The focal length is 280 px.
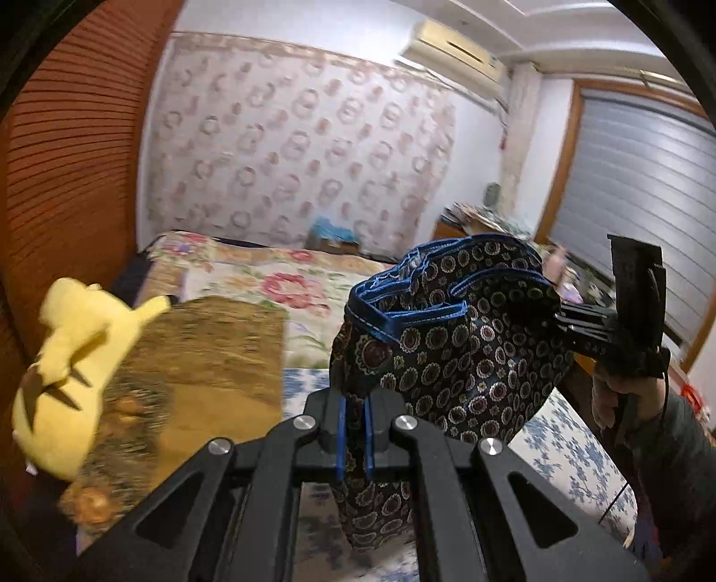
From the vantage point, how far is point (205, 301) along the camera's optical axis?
0.874 feet

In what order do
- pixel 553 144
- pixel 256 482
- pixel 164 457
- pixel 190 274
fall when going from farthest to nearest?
1. pixel 553 144
2. pixel 190 274
3. pixel 164 457
4. pixel 256 482

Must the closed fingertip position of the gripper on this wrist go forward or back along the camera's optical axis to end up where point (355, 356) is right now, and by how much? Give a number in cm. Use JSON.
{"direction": "back", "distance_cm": 2.0}

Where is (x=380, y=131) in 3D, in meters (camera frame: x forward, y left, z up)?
(1.737, -0.182, 1.209)

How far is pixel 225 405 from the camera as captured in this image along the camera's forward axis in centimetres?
20.5

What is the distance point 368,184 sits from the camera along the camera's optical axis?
6.340ft

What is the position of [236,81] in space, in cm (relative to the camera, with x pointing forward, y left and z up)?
(128.1, 79.8, 144.1)

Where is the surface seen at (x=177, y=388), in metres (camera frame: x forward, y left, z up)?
(0.200, 0.160, -0.082)

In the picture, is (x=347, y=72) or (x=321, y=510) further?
(x=347, y=72)

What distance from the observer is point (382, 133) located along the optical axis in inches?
68.74

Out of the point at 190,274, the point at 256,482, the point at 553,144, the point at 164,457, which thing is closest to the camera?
the point at 256,482

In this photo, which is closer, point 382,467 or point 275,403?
point 382,467

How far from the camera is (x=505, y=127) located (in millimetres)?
1834

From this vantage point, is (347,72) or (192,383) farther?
(347,72)

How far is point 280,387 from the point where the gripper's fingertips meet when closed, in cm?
14.3

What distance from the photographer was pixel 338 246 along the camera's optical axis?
186.2 centimetres

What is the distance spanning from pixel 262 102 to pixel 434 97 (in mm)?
1275

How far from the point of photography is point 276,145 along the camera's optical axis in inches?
63.74

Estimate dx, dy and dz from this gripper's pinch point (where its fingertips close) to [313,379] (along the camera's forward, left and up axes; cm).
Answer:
(20.5, 5.3, -6.9)

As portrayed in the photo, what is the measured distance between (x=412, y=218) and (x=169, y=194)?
1.890 metres

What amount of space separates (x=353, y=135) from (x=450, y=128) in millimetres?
805

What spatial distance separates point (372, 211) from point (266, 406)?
1979 mm

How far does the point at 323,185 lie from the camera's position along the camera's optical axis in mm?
1861

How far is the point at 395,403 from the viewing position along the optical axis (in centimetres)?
9.5

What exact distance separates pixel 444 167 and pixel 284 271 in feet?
5.303

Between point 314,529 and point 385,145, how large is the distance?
2110mm

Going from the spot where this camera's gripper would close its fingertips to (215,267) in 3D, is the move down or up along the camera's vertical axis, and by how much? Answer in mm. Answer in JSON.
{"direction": "up", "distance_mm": 162}
